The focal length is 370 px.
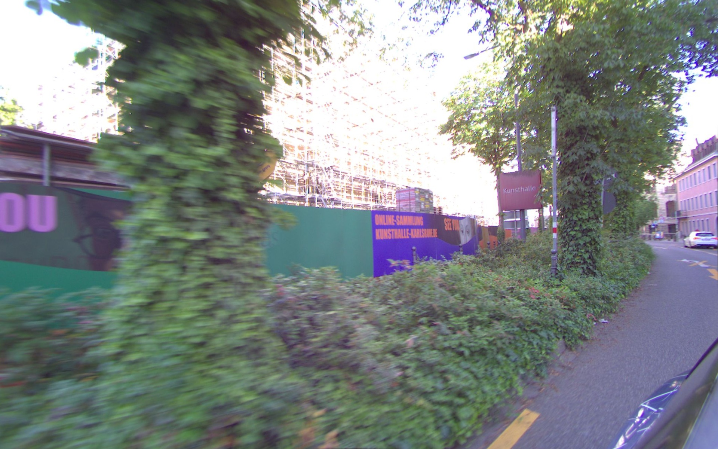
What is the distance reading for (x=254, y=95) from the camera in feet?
7.13

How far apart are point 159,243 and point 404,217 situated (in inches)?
303

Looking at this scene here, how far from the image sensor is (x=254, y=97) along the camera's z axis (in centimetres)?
217

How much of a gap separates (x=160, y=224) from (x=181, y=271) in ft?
10.7

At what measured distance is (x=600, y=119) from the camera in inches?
323

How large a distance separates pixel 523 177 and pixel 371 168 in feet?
49.9

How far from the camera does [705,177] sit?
184ft

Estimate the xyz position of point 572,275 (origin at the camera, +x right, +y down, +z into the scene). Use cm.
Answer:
(427, 104, 726)

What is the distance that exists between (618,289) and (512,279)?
2.81m

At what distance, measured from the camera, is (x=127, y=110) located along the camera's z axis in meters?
1.93

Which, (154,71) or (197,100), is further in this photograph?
(197,100)

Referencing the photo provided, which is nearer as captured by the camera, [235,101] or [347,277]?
[235,101]

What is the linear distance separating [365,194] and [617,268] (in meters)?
24.3

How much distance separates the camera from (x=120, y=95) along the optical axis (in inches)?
72.8

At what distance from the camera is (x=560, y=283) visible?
6557mm

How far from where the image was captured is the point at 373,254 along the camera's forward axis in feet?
27.0

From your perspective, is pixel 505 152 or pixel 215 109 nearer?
pixel 215 109

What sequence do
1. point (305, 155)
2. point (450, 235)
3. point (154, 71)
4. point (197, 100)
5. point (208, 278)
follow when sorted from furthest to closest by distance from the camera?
point (305, 155), point (450, 235), point (208, 278), point (197, 100), point (154, 71)

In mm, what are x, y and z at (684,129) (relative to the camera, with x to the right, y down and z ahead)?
(16646, -4400, 18693)

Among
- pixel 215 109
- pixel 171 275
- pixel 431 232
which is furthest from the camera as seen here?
pixel 431 232

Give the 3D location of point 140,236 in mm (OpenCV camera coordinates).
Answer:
(-1097, 80, 1904)

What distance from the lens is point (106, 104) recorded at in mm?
1830

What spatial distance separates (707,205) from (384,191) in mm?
53378
